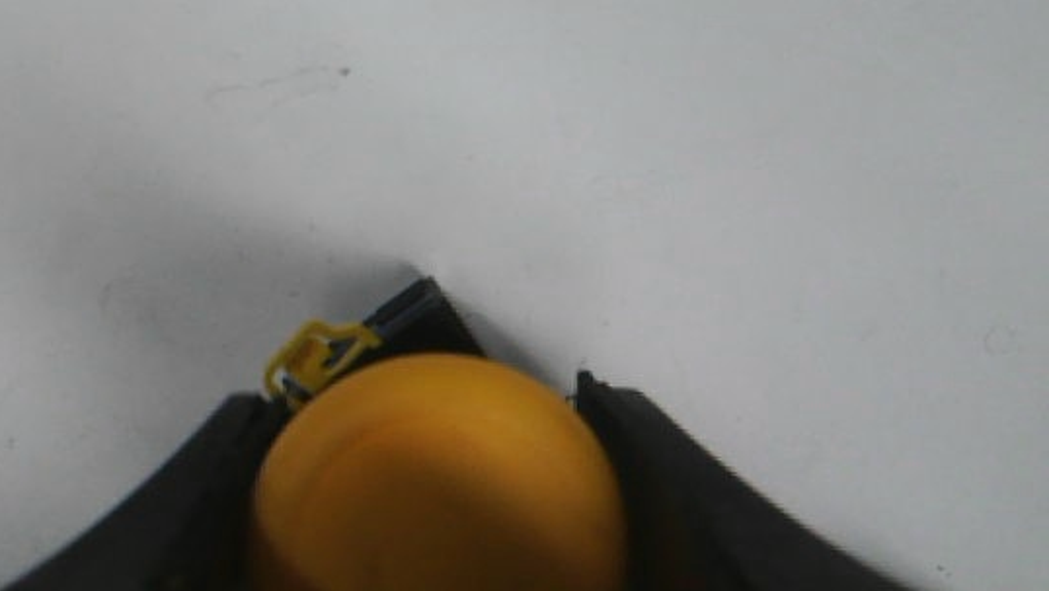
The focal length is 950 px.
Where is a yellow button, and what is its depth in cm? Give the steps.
Pixel: (437, 541)
Endpoints: (250, 548), (624, 548)
Size in the image = 624 − 250 = 374 px
True size ≈ 3.8 cm
Distance from the camera = focal length × true size ÷ size in the image = 950 × 3.8 ÷ 374 = 9.7 cm
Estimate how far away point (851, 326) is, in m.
0.18
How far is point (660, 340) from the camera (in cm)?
17.7
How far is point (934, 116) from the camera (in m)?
0.19
